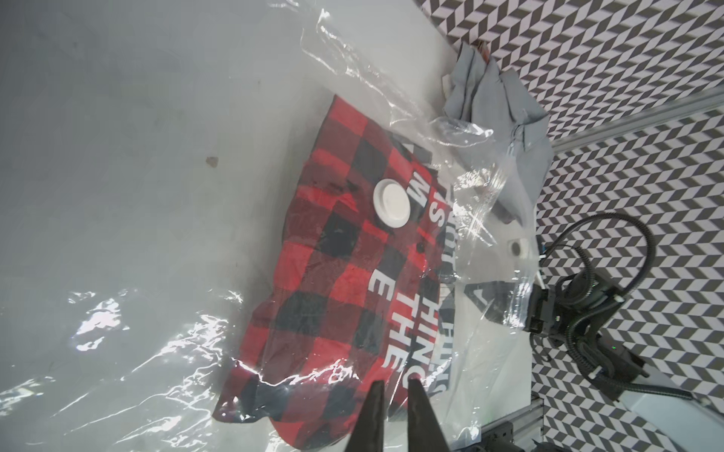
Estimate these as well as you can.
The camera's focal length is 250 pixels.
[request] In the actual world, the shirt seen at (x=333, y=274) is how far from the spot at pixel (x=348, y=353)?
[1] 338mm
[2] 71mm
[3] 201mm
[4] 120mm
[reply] [2]
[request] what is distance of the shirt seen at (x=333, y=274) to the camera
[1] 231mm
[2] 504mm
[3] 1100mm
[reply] [1]
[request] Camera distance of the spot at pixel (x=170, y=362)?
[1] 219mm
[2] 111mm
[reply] [1]
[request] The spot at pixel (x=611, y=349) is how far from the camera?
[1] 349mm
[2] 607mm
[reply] [1]
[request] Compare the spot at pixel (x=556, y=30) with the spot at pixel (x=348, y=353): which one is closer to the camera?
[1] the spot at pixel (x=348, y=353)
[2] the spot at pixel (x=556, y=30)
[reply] [1]
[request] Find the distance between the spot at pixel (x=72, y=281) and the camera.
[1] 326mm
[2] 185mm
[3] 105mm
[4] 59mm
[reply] [2]
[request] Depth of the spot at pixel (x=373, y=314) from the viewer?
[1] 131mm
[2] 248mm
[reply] [2]
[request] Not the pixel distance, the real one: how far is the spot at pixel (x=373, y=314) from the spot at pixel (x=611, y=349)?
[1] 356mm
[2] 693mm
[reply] [1]
